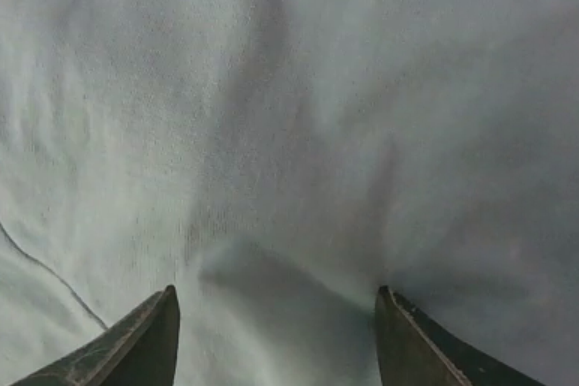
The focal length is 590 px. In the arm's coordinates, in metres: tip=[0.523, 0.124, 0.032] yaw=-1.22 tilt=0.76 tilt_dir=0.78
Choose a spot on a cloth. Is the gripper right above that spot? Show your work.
Cloth: pixel (275, 89)
Where the gripper would land: (300, 287)
Error right in the picture ≈ -0.007 m
Error up in the picture ≈ 0.055 m
Picture right, in the arm's axes = (cos(yaw), sin(yaw)) = (cos(-1.22), sin(-1.22)) = (0.344, -0.939)
Picture up, in the arm's axes = (-sin(yaw), cos(yaw)) = (0.939, 0.344)
Move = error right × picture right + error up × picture up = -0.007 × (0.344, -0.939) + 0.055 × (0.939, 0.344) = (0.049, 0.025) m
New position = tip + move = (0.523, 0.124) + (0.049, 0.025) = (0.572, 0.149) m
Length of the move = √(0.049² + 0.025²) = 0.055 m
Lined up (within 0.02 m)? 0.055 ≥ 0.02, so no
